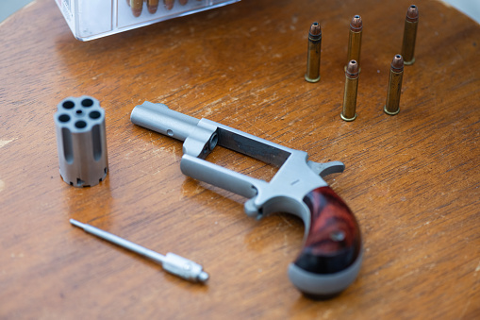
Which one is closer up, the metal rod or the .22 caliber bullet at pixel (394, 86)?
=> metal rod
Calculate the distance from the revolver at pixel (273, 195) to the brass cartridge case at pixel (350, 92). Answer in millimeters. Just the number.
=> 80
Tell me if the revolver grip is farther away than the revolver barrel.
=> nope
